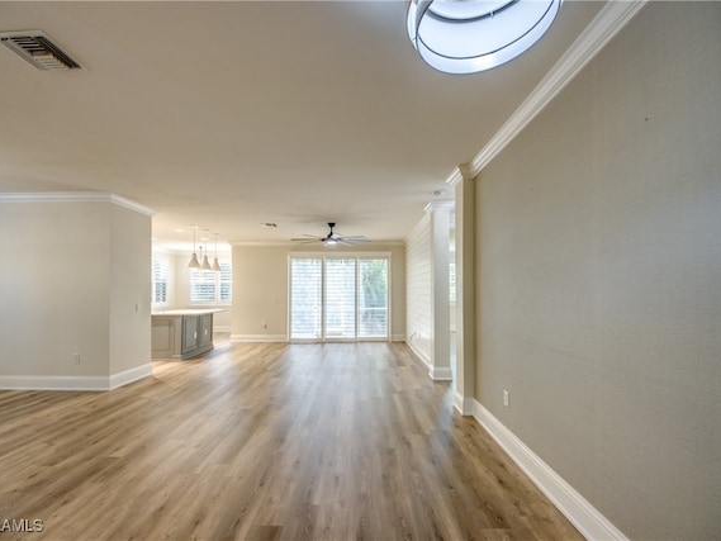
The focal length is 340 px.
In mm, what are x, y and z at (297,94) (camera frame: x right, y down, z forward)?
(-406, -1129, 2206)

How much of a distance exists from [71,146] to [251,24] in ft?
8.11

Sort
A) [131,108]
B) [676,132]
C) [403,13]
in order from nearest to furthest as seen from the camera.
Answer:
1. [676,132]
2. [403,13]
3. [131,108]

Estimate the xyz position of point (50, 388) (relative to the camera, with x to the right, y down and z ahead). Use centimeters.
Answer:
(-413, 157, 458)

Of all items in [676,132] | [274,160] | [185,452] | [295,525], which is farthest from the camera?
[274,160]

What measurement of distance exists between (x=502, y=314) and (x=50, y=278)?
18.5ft

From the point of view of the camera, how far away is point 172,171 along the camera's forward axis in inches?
144

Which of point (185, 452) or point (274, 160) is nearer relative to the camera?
point (185, 452)

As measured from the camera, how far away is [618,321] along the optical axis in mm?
1611

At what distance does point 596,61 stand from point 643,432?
1.78 m

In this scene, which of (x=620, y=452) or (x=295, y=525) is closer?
(x=620, y=452)

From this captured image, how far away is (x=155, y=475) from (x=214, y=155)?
2.66 meters

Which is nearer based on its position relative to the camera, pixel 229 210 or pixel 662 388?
pixel 662 388

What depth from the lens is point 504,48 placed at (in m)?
1.33

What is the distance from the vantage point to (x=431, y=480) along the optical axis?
7.87 ft

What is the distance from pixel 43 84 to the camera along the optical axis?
82.6 inches

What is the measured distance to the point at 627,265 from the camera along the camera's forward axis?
1553mm

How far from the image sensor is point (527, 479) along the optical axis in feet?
7.87

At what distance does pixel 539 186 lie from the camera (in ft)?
7.71

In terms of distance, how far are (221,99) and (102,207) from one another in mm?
3490

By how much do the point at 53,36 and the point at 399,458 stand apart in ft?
11.0

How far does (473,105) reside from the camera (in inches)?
93.5

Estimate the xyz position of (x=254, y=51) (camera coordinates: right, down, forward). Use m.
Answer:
(-0.56, -1.15, 1.80)
